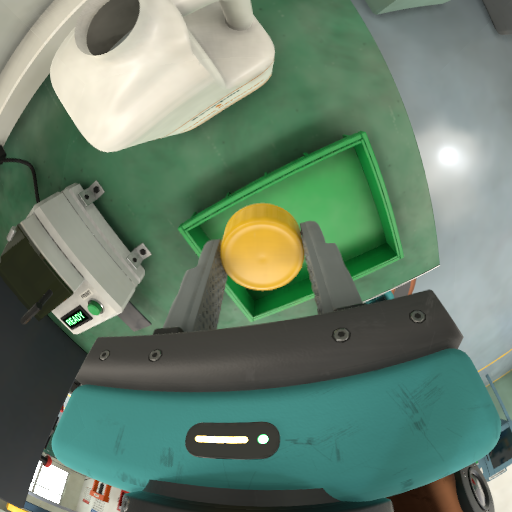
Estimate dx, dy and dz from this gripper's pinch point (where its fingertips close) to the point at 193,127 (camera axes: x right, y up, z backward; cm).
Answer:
(-8.8, 16.6, -15.1)

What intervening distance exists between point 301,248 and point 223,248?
4.2 centimetres

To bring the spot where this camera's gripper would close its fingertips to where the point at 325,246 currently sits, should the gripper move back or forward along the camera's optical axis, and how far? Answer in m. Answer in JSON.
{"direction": "back", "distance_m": 0.038}

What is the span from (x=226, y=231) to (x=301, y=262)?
4.4 centimetres

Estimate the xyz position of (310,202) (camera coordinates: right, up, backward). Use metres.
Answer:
(0.085, 0.084, -0.384)

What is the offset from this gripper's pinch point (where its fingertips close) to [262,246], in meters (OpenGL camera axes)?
(-0.001, -0.002, 0.019)

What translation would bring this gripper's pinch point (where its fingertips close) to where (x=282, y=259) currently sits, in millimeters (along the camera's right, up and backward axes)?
(10, -9, 15)

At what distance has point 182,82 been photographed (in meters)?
0.13

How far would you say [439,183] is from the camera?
110.2 cm

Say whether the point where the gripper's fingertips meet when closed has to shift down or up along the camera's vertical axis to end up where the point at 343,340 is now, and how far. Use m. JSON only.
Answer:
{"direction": "down", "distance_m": 0.027}

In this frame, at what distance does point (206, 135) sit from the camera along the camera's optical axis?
0.34m

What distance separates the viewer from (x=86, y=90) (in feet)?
0.37

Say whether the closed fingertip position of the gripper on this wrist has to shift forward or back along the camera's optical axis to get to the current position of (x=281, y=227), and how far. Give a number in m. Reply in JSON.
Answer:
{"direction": "back", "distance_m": 0.025}

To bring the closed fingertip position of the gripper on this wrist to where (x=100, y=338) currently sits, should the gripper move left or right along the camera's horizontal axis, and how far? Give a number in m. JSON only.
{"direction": "left", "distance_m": 0.059}

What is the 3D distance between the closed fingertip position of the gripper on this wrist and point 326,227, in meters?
0.28

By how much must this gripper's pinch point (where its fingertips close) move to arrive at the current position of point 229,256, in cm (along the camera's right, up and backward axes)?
(-1.9, -0.7, 1.5)

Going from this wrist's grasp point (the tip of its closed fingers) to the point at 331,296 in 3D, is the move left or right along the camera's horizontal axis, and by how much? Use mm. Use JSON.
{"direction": "right", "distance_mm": 22}

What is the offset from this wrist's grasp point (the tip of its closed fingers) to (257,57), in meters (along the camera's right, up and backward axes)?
(-0.003, 0.174, -0.029)

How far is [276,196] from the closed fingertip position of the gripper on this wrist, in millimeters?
245

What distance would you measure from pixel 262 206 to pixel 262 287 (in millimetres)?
47
